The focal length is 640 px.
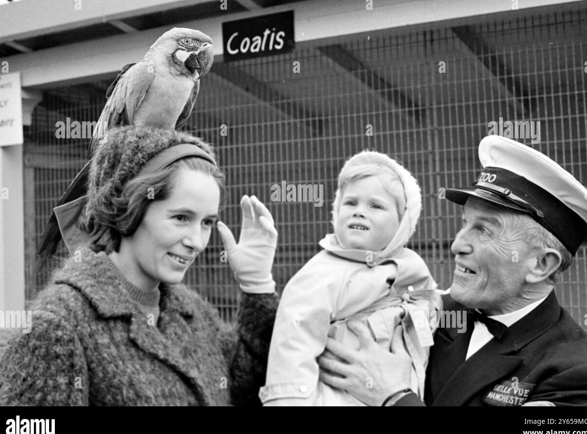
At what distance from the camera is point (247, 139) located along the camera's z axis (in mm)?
2409

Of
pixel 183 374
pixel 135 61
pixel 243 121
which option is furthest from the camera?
pixel 243 121

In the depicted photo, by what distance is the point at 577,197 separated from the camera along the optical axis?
150 centimetres

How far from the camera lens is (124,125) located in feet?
5.05

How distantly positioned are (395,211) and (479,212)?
207 millimetres

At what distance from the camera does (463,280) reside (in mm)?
1546

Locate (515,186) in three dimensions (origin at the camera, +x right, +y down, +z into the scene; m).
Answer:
(0.53, -0.07, 1.53)

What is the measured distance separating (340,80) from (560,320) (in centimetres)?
119

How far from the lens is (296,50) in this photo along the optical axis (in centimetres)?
209

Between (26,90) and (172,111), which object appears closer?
(172,111)

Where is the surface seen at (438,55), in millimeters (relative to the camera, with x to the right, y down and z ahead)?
(484, -541, 2135)

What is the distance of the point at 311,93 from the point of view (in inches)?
91.8

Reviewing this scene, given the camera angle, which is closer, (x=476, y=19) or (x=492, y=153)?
(x=492, y=153)

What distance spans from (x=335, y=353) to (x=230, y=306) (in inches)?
53.2

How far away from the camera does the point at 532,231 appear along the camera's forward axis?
1.50 meters

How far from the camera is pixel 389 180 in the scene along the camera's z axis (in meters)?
1.62

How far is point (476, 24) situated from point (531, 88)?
285 millimetres

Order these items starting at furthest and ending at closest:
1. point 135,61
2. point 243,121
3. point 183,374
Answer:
point 243,121
point 135,61
point 183,374

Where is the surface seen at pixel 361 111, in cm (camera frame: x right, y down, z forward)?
(27, -42, 252)

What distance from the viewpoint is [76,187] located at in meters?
1.51

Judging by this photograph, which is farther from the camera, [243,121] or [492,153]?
[243,121]

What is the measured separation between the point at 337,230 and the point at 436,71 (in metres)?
0.86
